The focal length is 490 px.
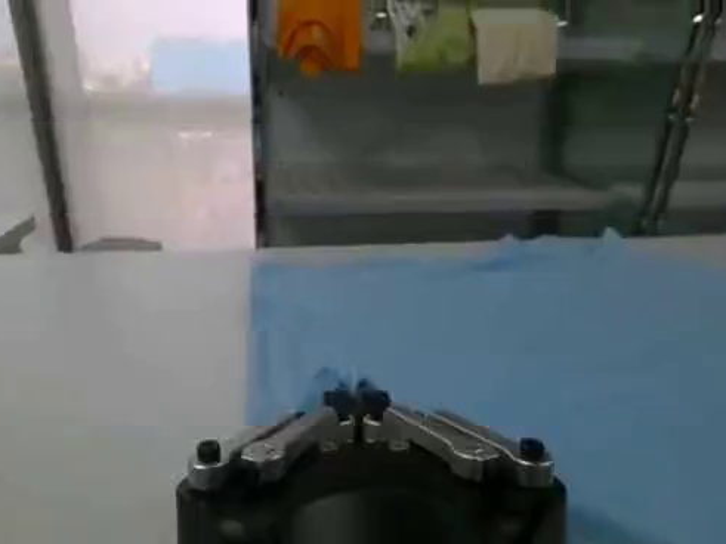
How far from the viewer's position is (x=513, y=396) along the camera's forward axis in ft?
1.185

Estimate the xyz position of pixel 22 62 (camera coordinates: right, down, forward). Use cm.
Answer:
(-105.3, -64.9, 142.8)

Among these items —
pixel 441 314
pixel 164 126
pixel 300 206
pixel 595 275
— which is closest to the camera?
pixel 441 314

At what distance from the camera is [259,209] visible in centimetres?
104.0

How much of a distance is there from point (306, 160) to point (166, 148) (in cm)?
49.8

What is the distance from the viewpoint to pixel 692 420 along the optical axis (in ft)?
1.146

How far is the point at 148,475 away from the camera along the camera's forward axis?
0.884 ft

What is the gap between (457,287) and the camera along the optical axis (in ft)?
1.790

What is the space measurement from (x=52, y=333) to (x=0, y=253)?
1.085 feet

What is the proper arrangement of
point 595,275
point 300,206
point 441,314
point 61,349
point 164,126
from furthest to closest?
point 164,126 > point 300,206 > point 595,275 > point 441,314 > point 61,349

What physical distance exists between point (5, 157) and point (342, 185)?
117.7 centimetres

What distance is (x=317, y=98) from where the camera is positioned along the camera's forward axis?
143.4cm

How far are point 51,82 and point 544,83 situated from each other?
155.0 centimetres

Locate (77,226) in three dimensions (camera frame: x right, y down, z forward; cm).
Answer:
(-100.7, -16.0, 164.3)

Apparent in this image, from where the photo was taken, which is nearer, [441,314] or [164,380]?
[164,380]

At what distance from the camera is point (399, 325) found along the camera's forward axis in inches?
17.88

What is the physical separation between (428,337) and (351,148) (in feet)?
3.815

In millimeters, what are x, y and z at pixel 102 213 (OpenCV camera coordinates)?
(-911, -205, 1639)

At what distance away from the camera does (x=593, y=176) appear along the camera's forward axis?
1.522 metres

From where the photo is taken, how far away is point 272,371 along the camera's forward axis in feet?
1.228

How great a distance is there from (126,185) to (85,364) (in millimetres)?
1432

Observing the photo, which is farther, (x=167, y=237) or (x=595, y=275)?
(x=167, y=237)

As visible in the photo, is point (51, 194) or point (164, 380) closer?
point (164, 380)
